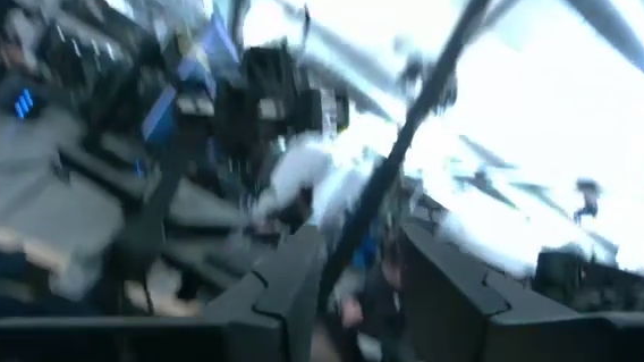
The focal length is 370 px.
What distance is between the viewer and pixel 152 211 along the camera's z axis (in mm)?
666

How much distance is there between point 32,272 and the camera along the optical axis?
0.628 m

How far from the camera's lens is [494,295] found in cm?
6.4

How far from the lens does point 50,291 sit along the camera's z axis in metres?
0.600

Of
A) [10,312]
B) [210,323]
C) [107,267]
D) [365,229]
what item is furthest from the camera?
[365,229]

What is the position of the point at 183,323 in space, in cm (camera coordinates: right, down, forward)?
(-1.3, 1.4, 3.5)

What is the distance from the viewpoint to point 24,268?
62.7 cm

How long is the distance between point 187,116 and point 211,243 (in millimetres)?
904

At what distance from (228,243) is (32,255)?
0.641 metres

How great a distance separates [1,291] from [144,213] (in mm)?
224

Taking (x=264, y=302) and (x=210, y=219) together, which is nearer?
(x=264, y=302)

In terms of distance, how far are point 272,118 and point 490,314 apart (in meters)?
0.326

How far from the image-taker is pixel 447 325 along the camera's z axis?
0.244 ft

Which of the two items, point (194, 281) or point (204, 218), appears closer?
point (194, 281)

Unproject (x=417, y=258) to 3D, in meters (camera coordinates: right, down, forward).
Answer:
(0.023, 0.019, 0.089)

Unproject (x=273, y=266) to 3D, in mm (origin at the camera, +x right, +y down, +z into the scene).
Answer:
(-10, 18, 78)

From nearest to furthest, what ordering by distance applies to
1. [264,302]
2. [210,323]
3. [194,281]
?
[210,323]
[264,302]
[194,281]

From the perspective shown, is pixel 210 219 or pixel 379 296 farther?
pixel 379 296

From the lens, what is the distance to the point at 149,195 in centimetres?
67.2

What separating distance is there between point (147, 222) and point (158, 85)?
617 millimetres

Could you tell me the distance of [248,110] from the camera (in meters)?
0.359

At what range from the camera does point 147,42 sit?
1.177 meters

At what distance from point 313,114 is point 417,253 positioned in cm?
30.4
